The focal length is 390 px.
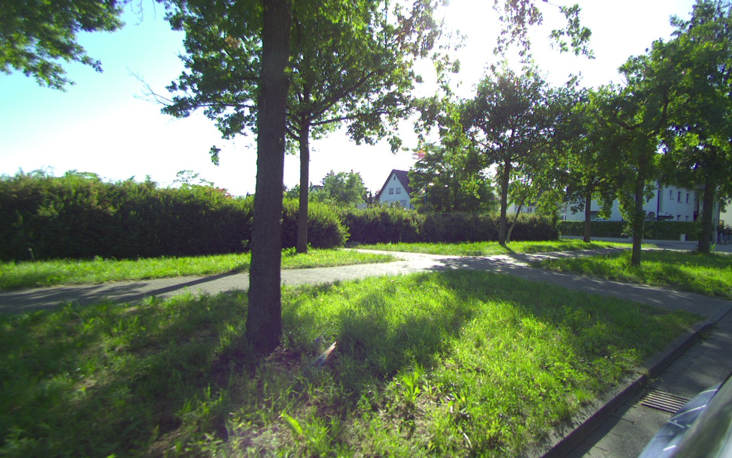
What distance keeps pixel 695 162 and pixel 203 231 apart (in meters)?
21.8

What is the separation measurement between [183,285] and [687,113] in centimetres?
1241

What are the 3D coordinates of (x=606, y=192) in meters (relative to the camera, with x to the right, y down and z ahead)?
(15.94, -2.35, 26.03)

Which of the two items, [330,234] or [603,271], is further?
[330,234]

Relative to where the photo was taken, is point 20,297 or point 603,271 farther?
point 603,271

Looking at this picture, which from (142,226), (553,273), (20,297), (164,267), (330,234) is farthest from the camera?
(330,234)

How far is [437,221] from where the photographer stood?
94.9 ft

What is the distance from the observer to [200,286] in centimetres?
599

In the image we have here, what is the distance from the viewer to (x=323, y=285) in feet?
23.7

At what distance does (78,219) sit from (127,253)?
158cm

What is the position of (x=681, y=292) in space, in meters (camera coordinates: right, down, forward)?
(6.96, 1.35, 8.69)

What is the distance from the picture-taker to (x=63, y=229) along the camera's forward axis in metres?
11.3

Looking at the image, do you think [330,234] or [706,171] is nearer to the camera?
[330,234]

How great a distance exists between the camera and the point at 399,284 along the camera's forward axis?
753cm

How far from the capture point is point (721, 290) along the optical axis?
8971 mm

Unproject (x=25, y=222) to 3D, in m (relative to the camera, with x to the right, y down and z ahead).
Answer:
(-9.60, -0.17, 11.04)

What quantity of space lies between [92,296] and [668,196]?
180 feet

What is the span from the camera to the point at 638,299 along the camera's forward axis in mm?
7338

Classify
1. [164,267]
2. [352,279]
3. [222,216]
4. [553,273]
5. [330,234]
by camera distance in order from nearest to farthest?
[352,279] → [164,267] → [553,273] → [222,216] → [330,234]

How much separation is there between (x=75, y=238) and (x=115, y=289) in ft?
20.7

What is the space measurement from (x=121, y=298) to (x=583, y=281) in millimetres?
9764

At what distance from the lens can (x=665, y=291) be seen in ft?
28.8

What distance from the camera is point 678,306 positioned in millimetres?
7352
